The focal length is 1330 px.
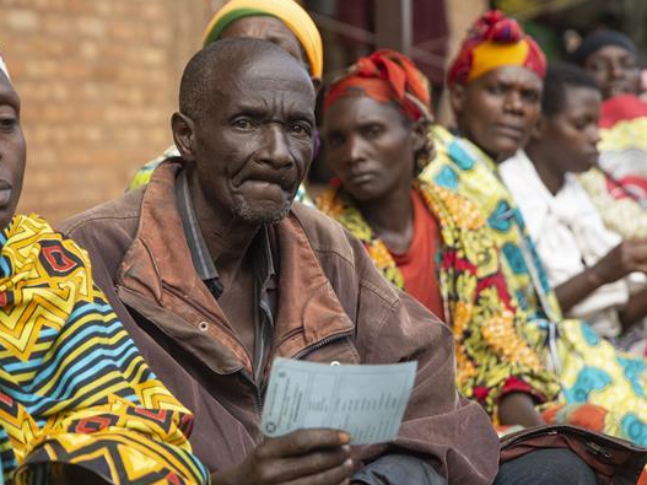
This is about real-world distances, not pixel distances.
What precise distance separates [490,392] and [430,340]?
2.95 ft

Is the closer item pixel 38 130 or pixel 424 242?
pixel 424 242

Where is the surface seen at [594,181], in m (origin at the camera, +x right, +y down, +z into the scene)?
(1.20, -0.27, 5.95)

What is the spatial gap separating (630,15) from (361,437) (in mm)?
7564

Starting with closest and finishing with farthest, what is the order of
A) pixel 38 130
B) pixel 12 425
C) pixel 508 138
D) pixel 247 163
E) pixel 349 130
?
pixel 12 425 < pixel 247 163 < pixel 349 130 < pixel 508 138 < pixel 38 130

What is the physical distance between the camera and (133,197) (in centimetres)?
301

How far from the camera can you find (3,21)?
6.11m

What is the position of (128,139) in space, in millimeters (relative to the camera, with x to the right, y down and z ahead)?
(-1036, -548, 7020)

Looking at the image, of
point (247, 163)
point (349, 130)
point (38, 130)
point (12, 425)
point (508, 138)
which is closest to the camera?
point (12, 425)

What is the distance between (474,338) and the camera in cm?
401

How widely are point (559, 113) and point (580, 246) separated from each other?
1.75 feet

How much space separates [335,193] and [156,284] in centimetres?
147

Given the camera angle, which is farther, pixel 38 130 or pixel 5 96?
pixel 38 130

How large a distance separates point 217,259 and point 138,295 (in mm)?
290

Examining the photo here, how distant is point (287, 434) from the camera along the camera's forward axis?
2469 mm

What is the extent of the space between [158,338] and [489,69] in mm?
2594

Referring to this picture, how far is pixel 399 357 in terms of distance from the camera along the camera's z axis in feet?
10.0

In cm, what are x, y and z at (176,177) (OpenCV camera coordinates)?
(-34, -15, 305)

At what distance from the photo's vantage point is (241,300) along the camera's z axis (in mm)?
3005

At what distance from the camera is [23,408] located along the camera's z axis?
7.77 ft

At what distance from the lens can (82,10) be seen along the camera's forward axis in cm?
662

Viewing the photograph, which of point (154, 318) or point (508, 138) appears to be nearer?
point (154, 318)

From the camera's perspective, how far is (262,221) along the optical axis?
9.52ft
